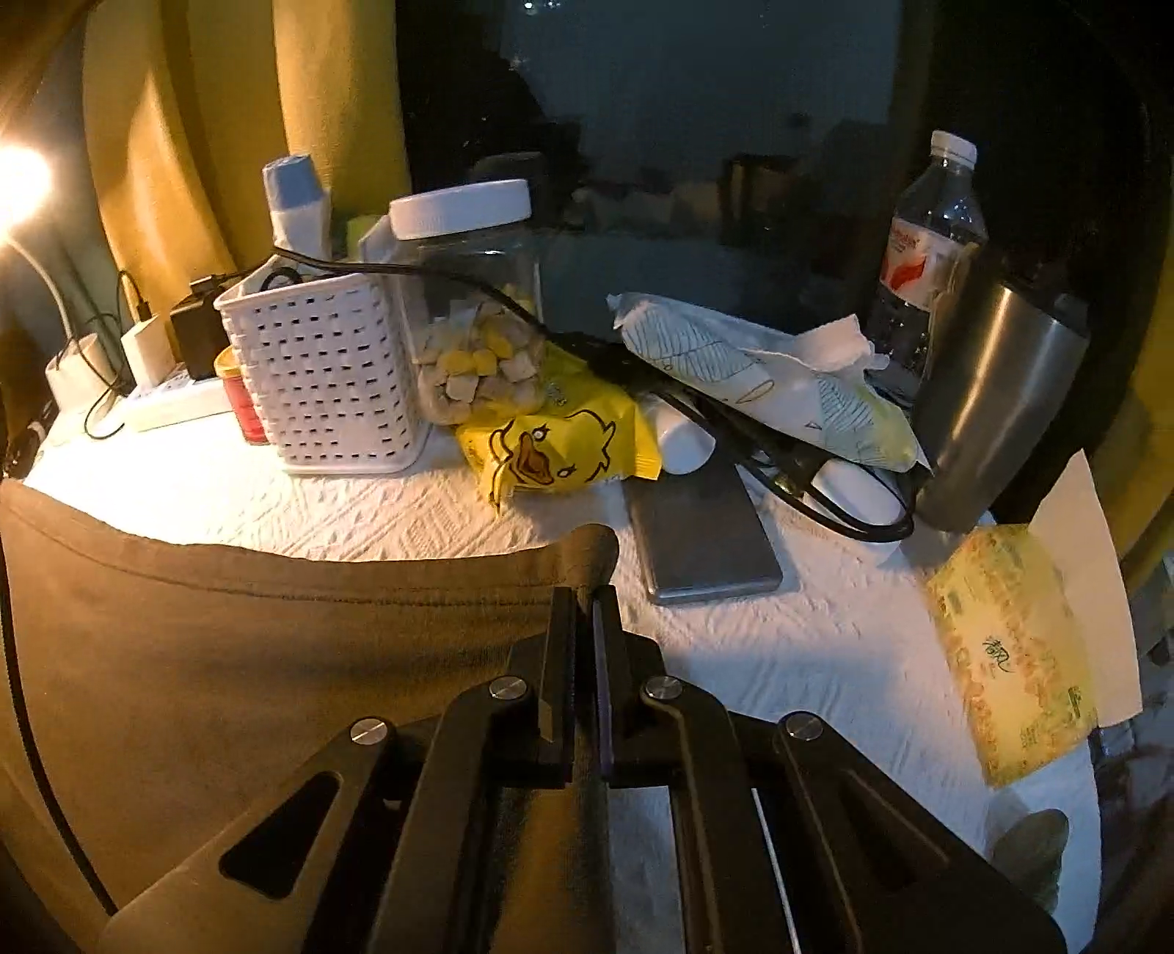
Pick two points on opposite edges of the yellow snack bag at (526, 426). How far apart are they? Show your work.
True size ~ 9.2 cm
Edge pixels: (457, 439), (640, 405)
Size in pixels = sqrt((640 - 457)**2 + (439 - 405)**2) = 186 px
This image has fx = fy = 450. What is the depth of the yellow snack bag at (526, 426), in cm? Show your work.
Distance = focal length * true size / size in pixels = 450 * 9.2 / 186 = 22.3 cm
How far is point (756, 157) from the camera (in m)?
0.320
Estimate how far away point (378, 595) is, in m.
0.166
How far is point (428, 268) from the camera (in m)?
0.164
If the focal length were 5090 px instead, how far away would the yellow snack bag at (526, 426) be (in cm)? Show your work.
Distance = focal length * true size / size in pixels = 5090 * 9.2 / 186 = 251.8 cm
